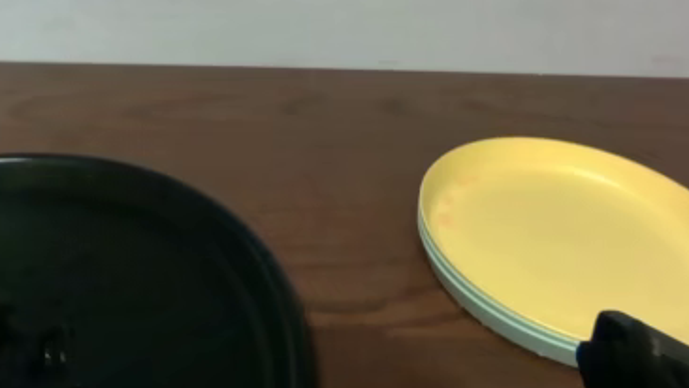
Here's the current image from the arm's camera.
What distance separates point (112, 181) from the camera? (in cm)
39.4 centimetres
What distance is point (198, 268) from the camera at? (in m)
0.348 metres
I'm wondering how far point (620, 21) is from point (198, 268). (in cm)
47.7 centimetres
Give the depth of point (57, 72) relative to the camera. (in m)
0.558 metres
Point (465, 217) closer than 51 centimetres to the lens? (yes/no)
yes
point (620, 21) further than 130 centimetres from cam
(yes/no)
no
